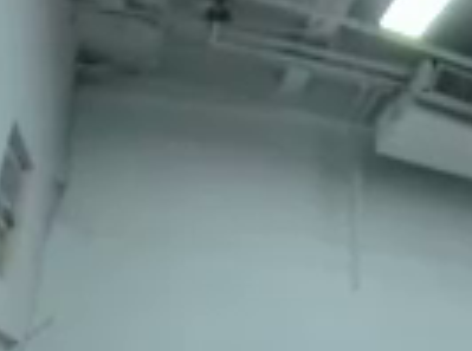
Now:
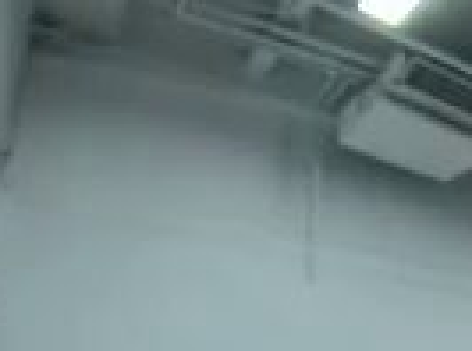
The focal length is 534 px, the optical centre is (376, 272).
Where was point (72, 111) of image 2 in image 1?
[121, 141]
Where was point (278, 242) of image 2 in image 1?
[324, 252]
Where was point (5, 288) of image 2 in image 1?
[69, 311]
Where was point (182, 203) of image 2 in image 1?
[230, 221]
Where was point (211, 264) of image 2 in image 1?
[260, 276]
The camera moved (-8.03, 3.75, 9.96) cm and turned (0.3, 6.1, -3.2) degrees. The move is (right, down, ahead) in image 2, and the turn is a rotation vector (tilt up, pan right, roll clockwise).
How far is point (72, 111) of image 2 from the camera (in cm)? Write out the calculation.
Match in image 1: (121, 141)
Lens distortion: too large to triangulate
Estimated depth: about 254.7 cm
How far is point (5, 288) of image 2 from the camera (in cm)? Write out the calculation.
Match in image 1: (69, 311)
Lens distortion: too large to triangulate
Estimated depth: about 221.3 cm
